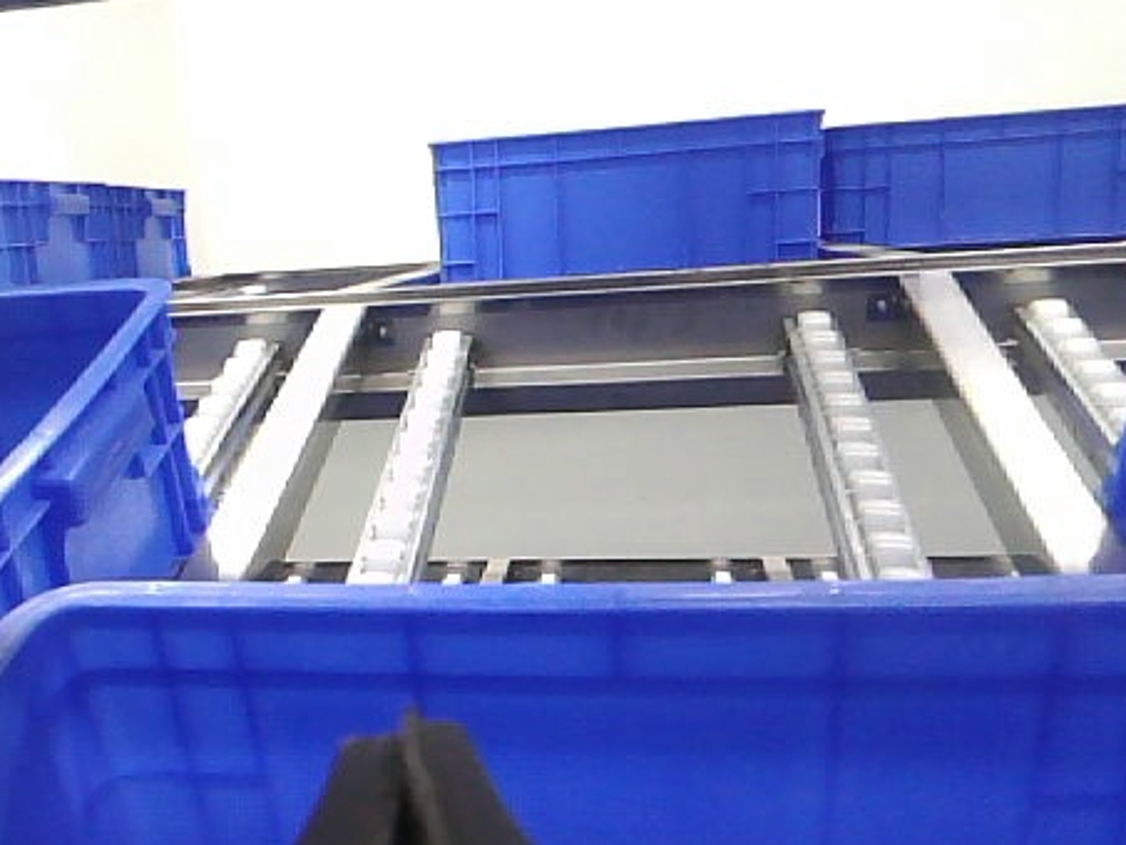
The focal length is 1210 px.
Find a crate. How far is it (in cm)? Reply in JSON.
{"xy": [722, 192], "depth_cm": 120.4}
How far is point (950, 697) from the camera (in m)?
0.383
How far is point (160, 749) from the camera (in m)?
0.455
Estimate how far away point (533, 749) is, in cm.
42.4
